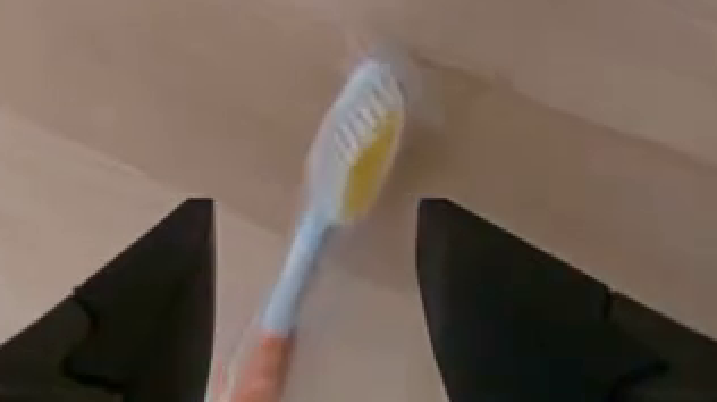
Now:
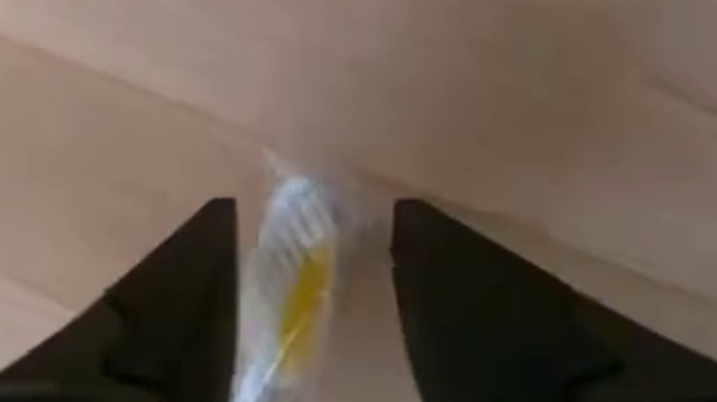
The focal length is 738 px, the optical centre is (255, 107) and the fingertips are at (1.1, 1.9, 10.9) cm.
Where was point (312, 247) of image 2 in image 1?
[383, 113]
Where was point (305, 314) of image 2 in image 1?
[370, 168]
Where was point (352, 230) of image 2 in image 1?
[412, 100]
